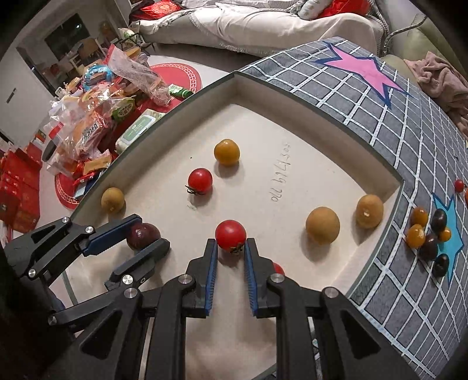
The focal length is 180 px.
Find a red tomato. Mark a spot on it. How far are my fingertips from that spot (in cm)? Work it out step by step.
Where the fingertips would meet: at (231, 249), depth ≈ 12.9 cm
Red tomato: at (230, 234), depth ≈ 11.5 cm
Ahead = object depth - fingertip depth = 11.5 - 12.9 = -1.4 cm
Right of the fingertips ≈ -0.1 cm
Down from the fingertips ≈ -1.4 cm
Total distance = √(ahead² + right² + down²) = √((-1.4)² + (-0.1)² + (-1.4)²) = 2.0 cm
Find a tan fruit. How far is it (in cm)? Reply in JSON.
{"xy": [322, 223], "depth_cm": 10.7}
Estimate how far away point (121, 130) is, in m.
0.42
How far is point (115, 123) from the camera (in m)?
0.40
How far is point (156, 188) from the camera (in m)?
0.16
